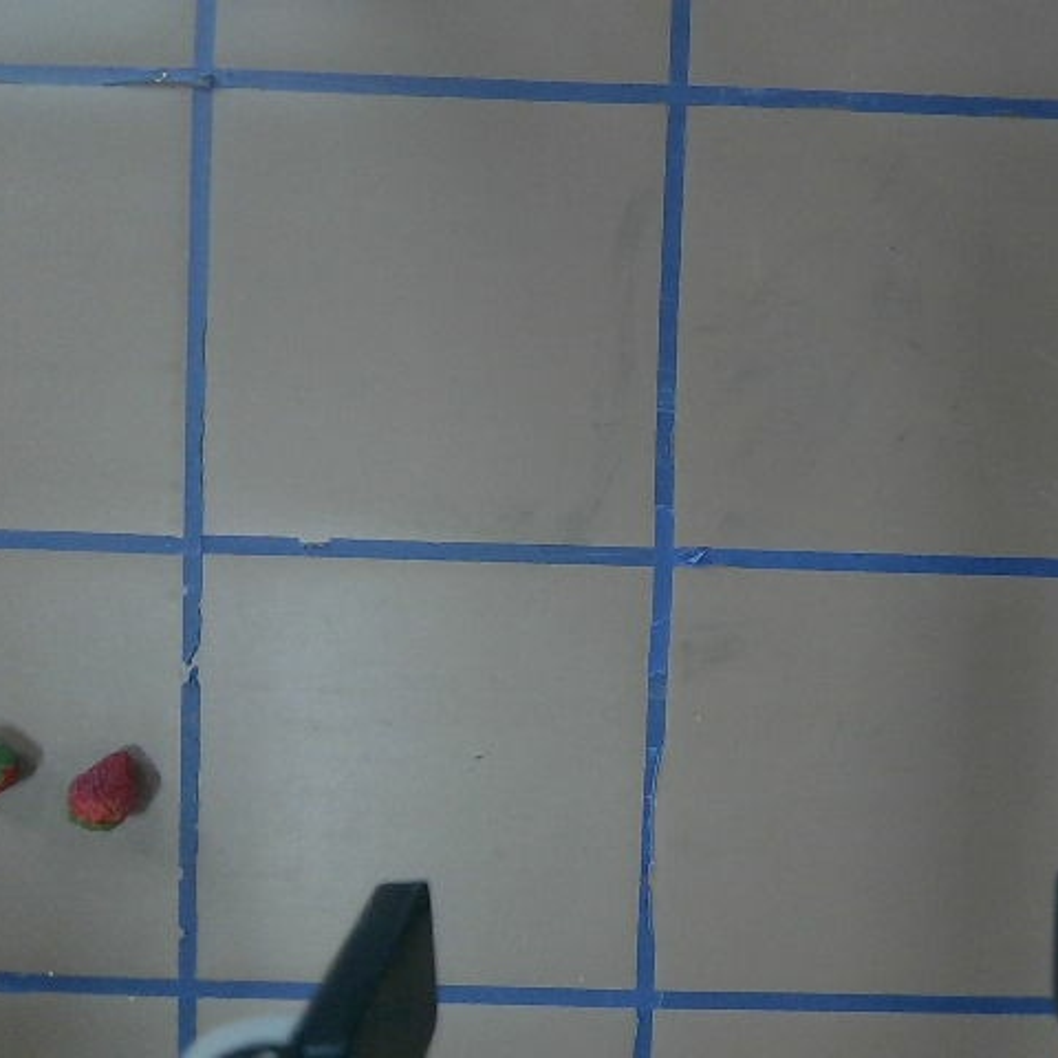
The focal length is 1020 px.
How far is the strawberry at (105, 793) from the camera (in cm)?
51.0
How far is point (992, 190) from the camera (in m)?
0.527
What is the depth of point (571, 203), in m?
0.523
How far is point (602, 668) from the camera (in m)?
0.532
